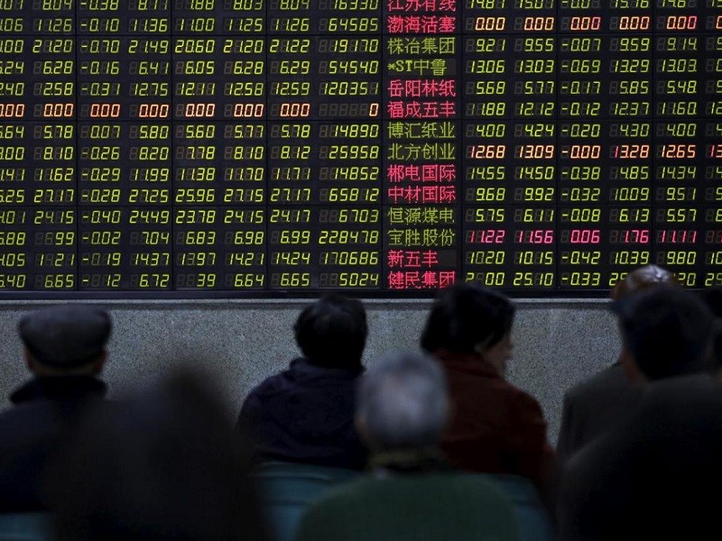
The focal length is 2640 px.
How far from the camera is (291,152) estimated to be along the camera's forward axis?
16.1 metres

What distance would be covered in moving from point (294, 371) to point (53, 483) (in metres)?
4.75

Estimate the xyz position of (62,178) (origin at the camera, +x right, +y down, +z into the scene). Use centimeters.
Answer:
(-183, -57, 1617)

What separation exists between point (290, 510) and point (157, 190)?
30.2 feet

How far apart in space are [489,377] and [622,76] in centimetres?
876

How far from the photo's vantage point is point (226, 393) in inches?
167

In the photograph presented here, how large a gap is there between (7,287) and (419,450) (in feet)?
39.0

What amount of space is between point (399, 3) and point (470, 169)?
1.11 meters

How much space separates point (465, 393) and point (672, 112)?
8928mm

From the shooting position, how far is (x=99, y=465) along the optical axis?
3.88m

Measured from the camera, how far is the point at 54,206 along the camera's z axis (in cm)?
1615

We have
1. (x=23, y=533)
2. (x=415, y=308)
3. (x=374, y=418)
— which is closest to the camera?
(x=374, y=418)

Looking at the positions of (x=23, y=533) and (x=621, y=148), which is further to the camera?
(x=621, y=148)

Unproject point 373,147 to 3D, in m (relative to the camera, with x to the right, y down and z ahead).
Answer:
(0.07, -0.75, 16.14)

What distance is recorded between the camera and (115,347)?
16.1 m

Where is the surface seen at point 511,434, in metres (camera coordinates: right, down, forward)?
(0.42, 0.46, 7.42)

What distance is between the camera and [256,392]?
876 centimetres

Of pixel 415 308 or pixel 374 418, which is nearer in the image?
pixel 374 418

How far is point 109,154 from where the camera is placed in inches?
637

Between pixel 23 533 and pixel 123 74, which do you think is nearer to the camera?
pixel 23 533

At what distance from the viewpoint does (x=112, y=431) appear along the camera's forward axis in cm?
393

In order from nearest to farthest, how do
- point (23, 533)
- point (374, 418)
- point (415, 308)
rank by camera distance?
point (374, 418) → point (23, 533) → point (415, 308)

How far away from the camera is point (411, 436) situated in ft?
14.7
